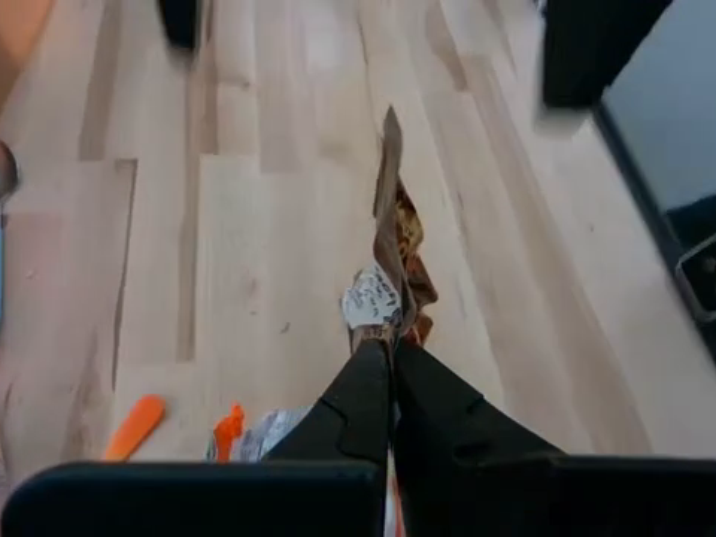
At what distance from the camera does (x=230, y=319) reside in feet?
0.947

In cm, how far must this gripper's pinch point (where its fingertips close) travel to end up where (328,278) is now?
20.2

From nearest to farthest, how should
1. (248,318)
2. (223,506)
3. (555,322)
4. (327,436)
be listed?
(223,506), (327,436), (248,318), (555,322)

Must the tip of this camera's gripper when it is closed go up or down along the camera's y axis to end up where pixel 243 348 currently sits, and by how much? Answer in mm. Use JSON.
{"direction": "down", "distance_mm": 27}

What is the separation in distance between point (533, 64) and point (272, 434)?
1.275ft

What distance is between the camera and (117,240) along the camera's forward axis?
0.307m

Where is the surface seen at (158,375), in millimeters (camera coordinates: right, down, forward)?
(-113, 60, 268)

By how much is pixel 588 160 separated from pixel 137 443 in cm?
37.2

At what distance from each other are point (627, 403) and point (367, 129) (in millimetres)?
257

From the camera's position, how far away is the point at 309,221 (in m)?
0.330

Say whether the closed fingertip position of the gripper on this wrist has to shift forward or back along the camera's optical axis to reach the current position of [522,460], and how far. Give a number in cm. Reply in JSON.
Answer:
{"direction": "back", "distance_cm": 6.6}

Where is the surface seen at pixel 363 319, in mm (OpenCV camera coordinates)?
(1, 12, 112)

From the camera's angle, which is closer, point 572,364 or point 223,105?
point 572,364

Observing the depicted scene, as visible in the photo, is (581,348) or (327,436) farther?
(581,348)

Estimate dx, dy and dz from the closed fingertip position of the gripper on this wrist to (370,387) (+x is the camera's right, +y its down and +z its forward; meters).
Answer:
(-0.003, -0.001, -0.030)

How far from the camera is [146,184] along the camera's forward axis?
0.331 metres

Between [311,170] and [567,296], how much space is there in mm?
196

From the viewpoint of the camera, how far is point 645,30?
8.9 centimetres

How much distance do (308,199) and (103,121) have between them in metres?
0.168

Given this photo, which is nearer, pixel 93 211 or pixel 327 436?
pixel 327 436

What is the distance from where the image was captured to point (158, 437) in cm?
25.2

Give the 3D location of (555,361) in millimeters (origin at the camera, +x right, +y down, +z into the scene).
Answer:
(120, 57, 299)

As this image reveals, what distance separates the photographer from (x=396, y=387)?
0.278 ft

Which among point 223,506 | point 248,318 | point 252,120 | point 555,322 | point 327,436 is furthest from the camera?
point 252,120

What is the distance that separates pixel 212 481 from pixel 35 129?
0.402 meters

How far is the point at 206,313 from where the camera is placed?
0.289 m

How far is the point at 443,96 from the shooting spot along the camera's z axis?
15.98 inches
